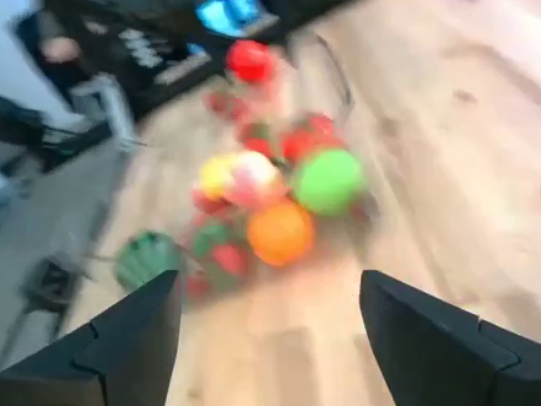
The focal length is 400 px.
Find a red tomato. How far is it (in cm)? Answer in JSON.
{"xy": [249, 57], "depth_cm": 58.6}
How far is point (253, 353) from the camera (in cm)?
28.5
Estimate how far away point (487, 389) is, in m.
0.06
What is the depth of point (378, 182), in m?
0.34
